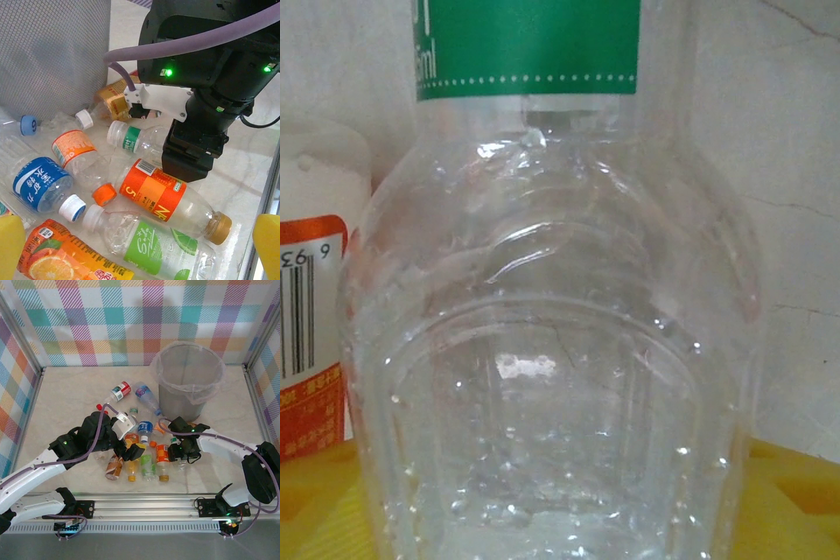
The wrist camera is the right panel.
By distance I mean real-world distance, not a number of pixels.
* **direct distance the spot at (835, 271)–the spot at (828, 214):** 13 millimetres
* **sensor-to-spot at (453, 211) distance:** 85 millimetres
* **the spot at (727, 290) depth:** 104 millimetres
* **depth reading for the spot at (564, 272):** 91 millimetres
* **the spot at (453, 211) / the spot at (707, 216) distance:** 54 millimetres
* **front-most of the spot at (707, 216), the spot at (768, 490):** The spot at (768, 490)
